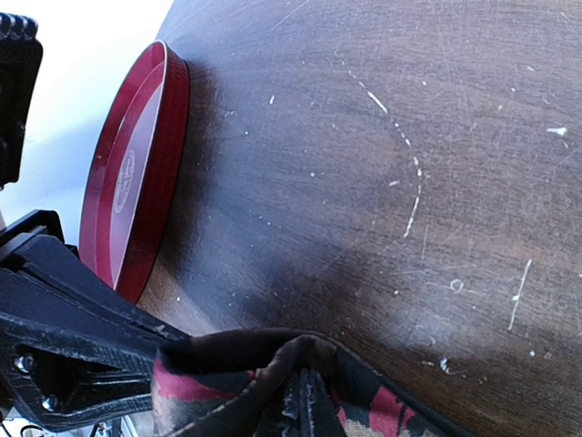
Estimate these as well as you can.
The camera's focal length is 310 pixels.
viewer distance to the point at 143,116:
321 mm.
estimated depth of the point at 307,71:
130 mm.
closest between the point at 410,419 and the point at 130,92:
The point at 410,419.
